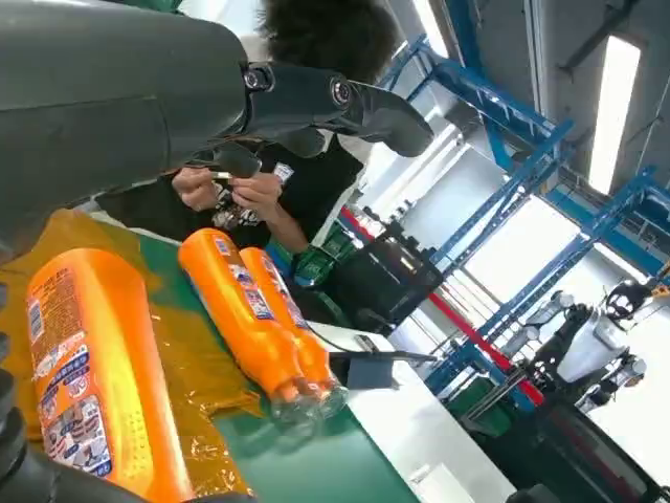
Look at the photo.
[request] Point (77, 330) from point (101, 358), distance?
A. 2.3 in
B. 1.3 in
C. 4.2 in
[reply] B. 1.3 in
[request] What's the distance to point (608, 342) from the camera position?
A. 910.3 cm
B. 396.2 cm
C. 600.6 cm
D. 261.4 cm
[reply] D. 261.4 cm
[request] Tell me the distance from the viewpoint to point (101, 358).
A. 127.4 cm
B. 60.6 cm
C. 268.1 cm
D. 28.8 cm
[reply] D. 28.8 cm
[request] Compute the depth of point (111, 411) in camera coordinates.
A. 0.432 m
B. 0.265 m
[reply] B. 0.265 m
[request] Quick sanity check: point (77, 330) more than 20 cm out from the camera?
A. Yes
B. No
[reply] A. Yes
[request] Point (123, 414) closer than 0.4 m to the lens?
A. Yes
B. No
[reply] A. Yes
